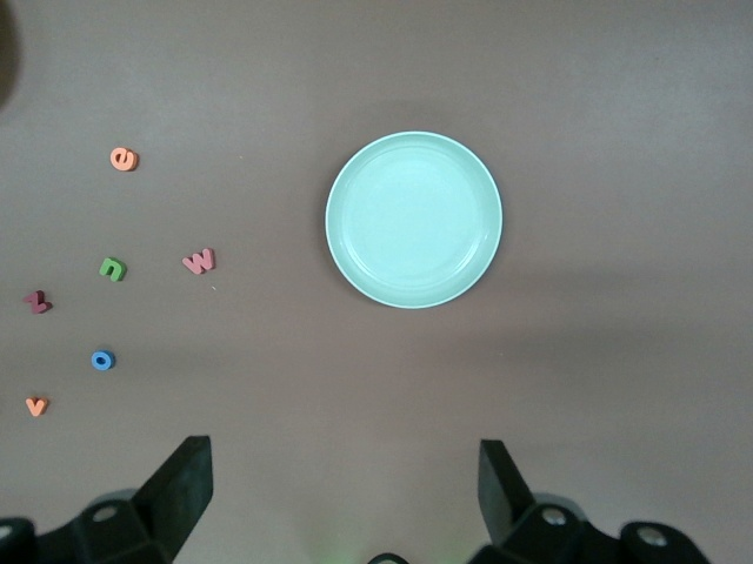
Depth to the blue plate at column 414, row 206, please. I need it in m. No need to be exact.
0.53 m from the camera.
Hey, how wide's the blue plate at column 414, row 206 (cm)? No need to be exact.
It measures about 20 cm.
